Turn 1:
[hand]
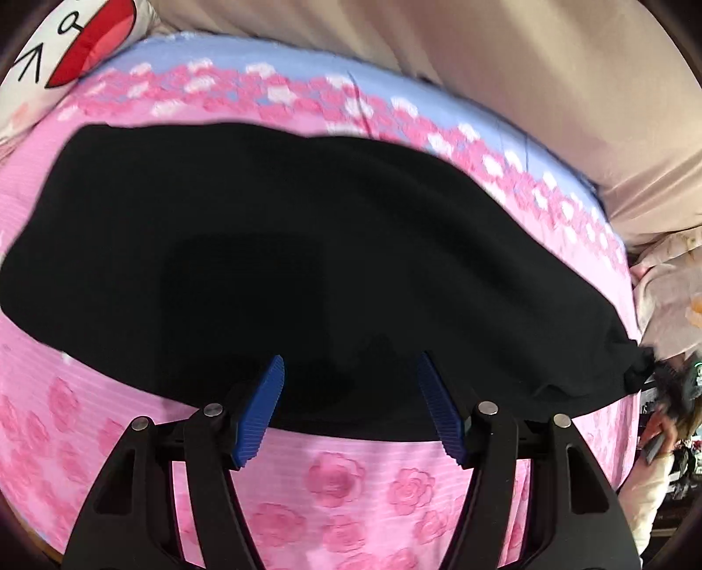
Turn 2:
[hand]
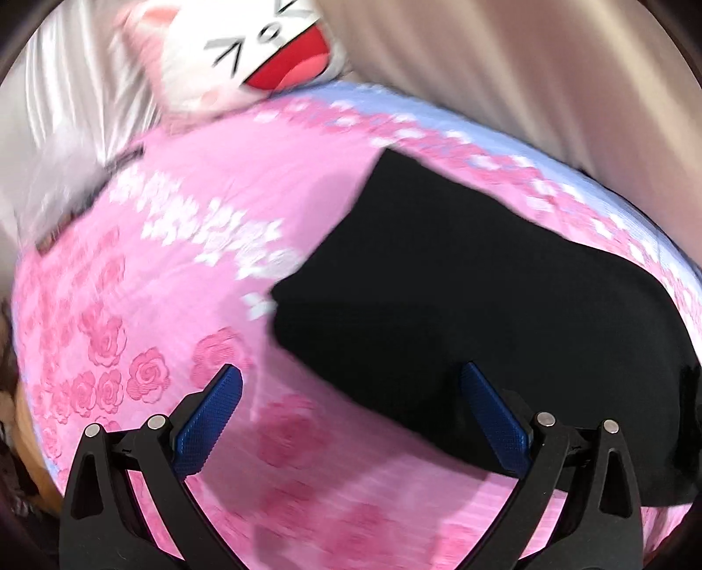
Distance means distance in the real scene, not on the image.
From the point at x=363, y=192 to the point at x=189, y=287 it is 0.137 m.
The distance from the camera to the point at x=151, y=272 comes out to 0.171 m.
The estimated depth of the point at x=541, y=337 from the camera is 0.129 m.
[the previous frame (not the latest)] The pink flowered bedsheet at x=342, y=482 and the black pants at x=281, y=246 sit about 0.161 m from each other.
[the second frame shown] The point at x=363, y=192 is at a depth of 0.171 m.
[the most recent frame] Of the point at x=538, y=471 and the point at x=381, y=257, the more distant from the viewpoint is the point at x=381, y=257.
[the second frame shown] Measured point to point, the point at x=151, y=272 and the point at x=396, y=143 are 0.302 m apart.
